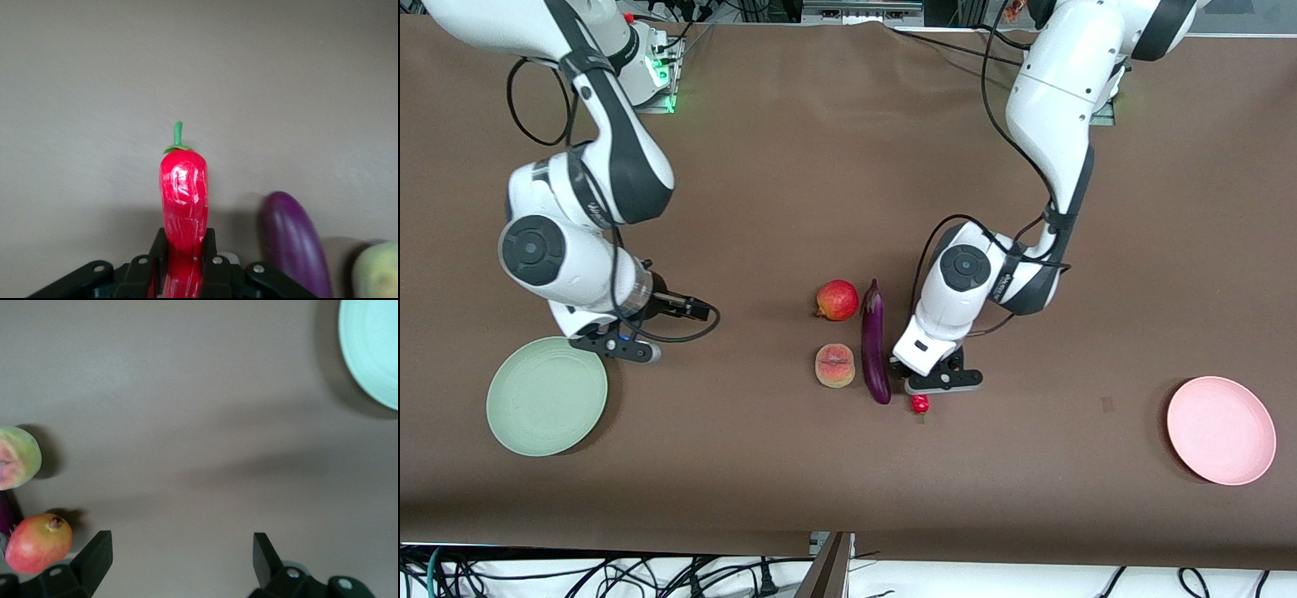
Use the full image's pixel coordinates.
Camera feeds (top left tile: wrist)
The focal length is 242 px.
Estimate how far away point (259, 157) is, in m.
0.203
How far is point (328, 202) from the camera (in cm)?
20.3
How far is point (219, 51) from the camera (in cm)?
21.4
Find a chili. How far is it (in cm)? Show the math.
Location: (184, 201)
Edges: (163, 210), (208, 209)
Span in the image = √((208 - 163)² + (210 - 209)²) = 45 px
Physical span ≈ 2.5 cm
Distance = focal length · physical span / span in the image = 242 · 2.5 / 45 = 13.4 cm
